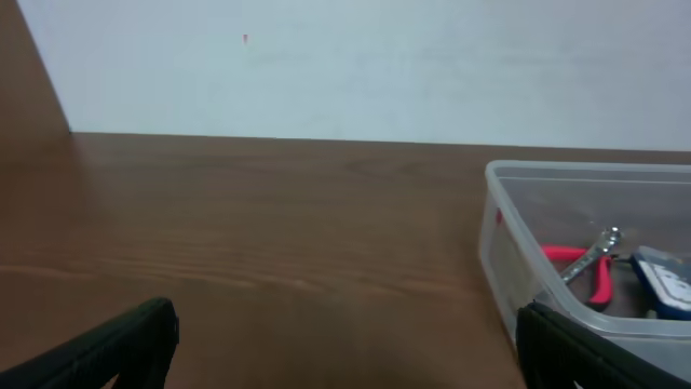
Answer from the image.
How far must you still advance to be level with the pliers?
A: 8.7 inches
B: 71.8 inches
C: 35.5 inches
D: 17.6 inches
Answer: A: 8.7 inches
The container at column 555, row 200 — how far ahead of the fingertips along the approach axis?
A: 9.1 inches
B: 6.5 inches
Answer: A: 9.1 inches
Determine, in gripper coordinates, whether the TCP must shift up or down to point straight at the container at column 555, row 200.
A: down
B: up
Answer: A: down
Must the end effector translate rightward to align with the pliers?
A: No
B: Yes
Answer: B: Yes
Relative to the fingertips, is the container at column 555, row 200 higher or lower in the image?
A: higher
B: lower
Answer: A: higher
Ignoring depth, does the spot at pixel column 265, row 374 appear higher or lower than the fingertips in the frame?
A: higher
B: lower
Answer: B: lower
